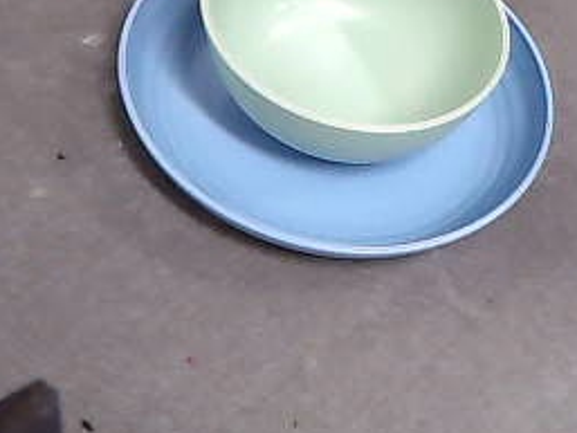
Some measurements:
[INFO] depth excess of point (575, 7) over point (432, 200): 0.096 m
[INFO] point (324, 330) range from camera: 0.415 m
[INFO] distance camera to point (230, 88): 0.441 m
